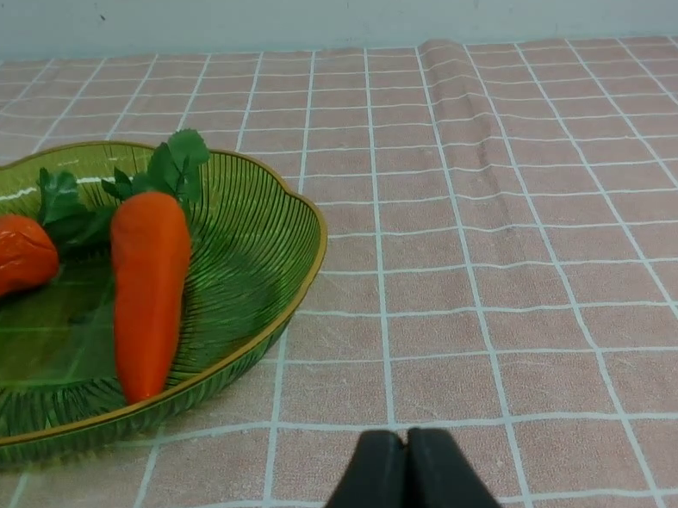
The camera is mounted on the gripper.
(1) From where this photo was taken, how far away is pixel (336,413) in cm?
Solution: 32.2
(2) At what distance from the camera does pixel (338,138) appear in cm?
Solution: 55.8
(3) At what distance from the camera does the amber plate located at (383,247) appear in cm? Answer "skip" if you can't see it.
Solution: skip
(4) Find the green plate. Give the pixel, then the depth in cm. Answer "skip" if you can't see it.
Solution: (276,244), 40.5 centimeters
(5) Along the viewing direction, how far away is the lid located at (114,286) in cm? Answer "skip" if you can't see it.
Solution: skip
